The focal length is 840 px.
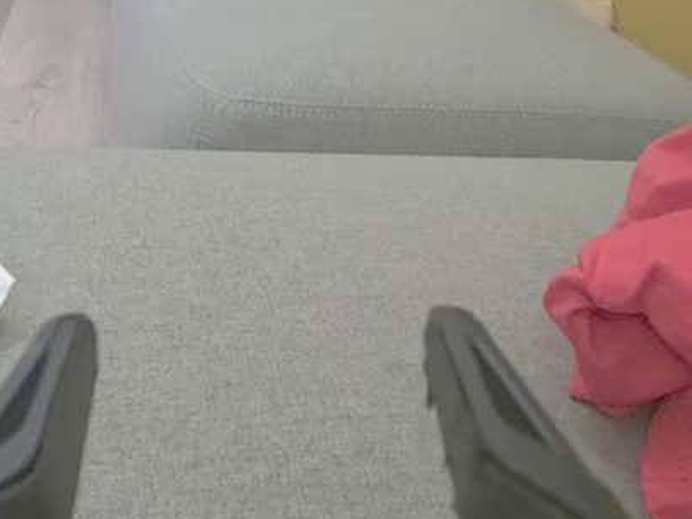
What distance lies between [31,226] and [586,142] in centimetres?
54.8

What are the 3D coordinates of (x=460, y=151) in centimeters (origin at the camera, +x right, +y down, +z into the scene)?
(9.8, -9.5, 74.3)

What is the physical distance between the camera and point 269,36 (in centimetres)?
76.1

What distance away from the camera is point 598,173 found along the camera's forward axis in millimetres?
527

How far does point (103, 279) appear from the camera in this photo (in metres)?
0.331

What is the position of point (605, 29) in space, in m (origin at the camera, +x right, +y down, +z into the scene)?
(0.298, -0.266, 1.001)

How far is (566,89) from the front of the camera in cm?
78.4

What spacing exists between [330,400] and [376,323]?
5.2 cm

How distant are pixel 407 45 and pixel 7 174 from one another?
1.511ft

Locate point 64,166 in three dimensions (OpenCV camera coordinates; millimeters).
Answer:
(-151, -50, 435)

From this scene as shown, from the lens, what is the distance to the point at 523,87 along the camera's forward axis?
77.0 cm

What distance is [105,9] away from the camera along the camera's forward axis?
6.778ft

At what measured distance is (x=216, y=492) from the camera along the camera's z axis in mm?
247

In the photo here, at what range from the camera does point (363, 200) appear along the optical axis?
0.433 m

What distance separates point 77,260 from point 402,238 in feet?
0.491

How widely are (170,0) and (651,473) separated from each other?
765 millimetres

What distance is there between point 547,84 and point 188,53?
0.327 m

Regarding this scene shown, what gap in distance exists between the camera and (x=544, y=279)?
378mm
